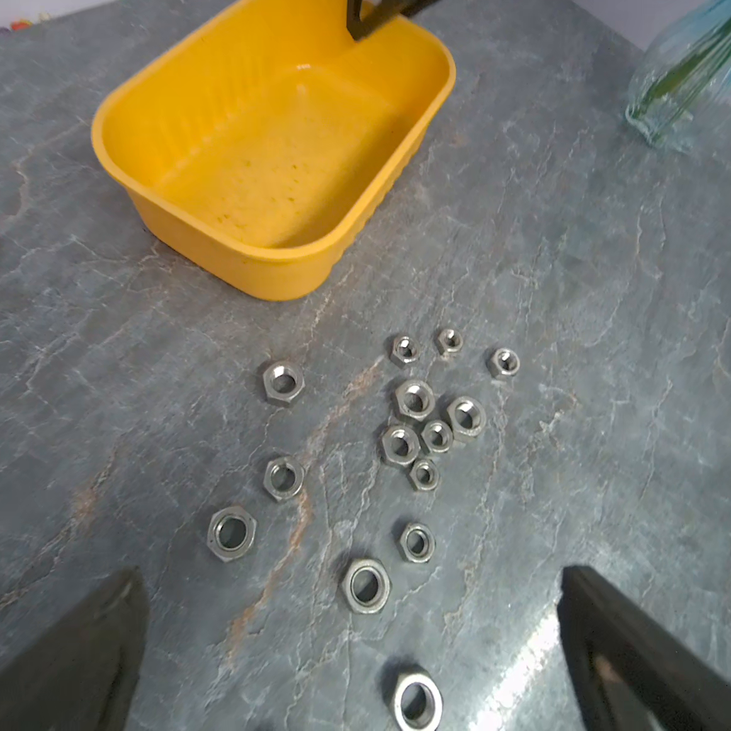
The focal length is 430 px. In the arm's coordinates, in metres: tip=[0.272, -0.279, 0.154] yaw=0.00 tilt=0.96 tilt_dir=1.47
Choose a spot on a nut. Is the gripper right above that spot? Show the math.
Nut: at (235, 527)
Going straight down, the gripper lands at: (309, 585)
Error right in the image: about -0.041 m
Error up in the image: about 0.026 m
Image right, in the arm's axes = (cos(yaw), sin(yaw)) = (cos(0.00), sin(0.00)) = (1.000, 0.000)
Image up, in the arm's axes = (-sin(yaw), cos(yaw)) = (0.000, 1.000)
Move = error right * image right + error up * image up = -0.041 * (1.000, 0.000) + 0.026 * (0.000, 1.000) = (-0.041, 0.026) m
Target = tip + move = (0.272, -0.279) + (-0.041, 0.026) = (0.231, -0.253) m
Distance to move = sqrt((-0.041)^2 + 0.026^2) = 0.049 m
Lined up (within 0.02 m)? 0.049 >= 0.02, so no
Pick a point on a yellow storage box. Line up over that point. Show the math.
Yellow storage box: at (260, 139)
Going straight down, the gripper lands at: (309, 585)
Error right in the image: about -0.053 m
Error up in the image: about 0.300 m
Image right, in the arm's axes = (cos(yaw), sin(yaw)) = (cos(0.00), sin(0.00)) = (1.000, 0.000)
Image up, in the arm's axes = (-sin(yaw), cos(yaw)) = (0.000, 1.000)
Move = error right * image right + error up * image up = -0.053 * (1.000, 0.000) + 0.300 * (0.000, 1.000) = (-0.053, 0.300) m
Target = tip + move = (0.272, -0.279) + (-0.053, 0.300) = (0.219, 0.021) m
Distance to move = sqrt((-0.053)^2 + 0.300^2) = 0.305 m
Lined up before the move (within 0.02 m)? 0.305 >= 0.02, so no
